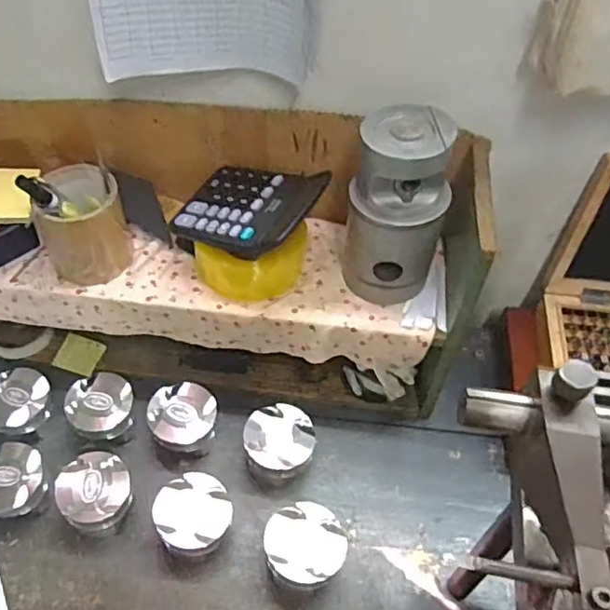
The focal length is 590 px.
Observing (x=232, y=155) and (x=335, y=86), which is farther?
(x=232, y=155)

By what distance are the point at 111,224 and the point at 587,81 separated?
449 mm

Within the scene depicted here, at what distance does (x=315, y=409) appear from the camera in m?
0.72

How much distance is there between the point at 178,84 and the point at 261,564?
0.51 metres

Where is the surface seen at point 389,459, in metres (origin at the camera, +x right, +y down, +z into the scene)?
(0.099, 0.186, 0.704)

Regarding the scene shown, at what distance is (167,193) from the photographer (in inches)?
28.46

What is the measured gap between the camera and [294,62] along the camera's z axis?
1.850ft

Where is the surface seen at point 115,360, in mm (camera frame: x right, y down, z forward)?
(-245, 72, 732)

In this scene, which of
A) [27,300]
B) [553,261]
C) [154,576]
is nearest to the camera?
[154,576]

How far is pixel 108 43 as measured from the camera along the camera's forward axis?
54.7 centimetres

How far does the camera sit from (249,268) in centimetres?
63.4

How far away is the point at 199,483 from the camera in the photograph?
61.2 centimetres

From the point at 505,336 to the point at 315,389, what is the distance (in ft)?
0.82

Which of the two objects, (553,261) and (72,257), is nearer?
(72,257)

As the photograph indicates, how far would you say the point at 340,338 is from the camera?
2.066ft

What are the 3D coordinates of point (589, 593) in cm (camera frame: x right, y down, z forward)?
(13.0, 13.4, 27.8)

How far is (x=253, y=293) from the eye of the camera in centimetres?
63.9

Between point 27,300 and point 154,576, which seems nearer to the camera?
point 154,576

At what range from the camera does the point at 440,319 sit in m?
0.63

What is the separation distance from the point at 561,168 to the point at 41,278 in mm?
580

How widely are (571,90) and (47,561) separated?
26.67 inches

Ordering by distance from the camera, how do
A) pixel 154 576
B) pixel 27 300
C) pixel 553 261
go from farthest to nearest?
pixel 553 261 → pixel 27 300 → pixel 154 576

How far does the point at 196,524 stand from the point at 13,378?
0.947 ft
